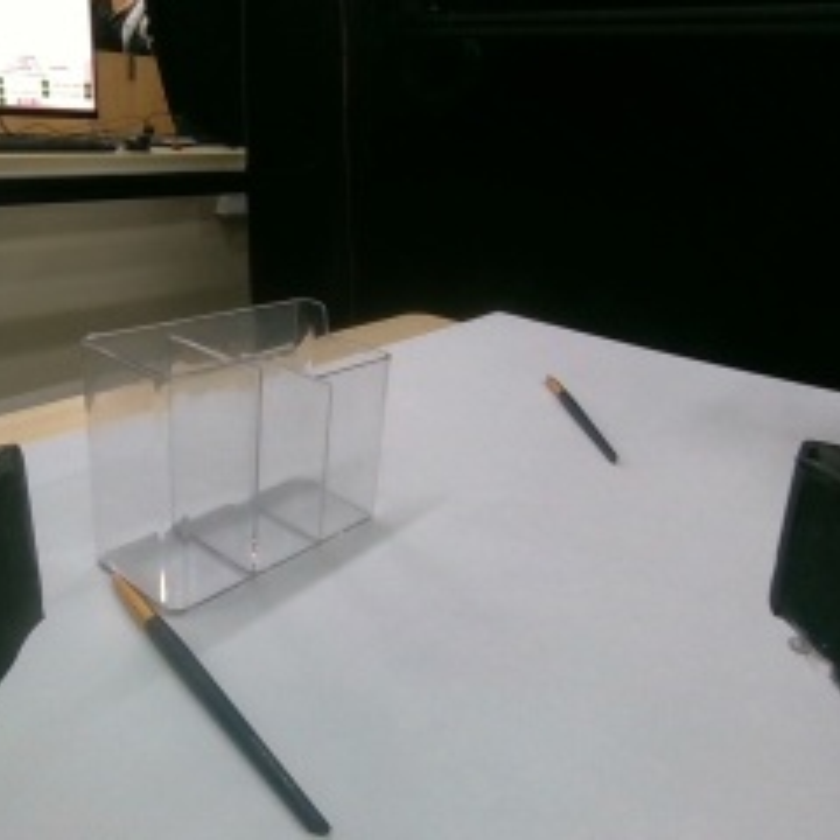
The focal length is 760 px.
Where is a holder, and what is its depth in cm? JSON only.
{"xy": [236, 449], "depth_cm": 29.6}
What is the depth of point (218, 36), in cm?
202.2
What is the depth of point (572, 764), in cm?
24.5
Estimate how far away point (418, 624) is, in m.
0.307
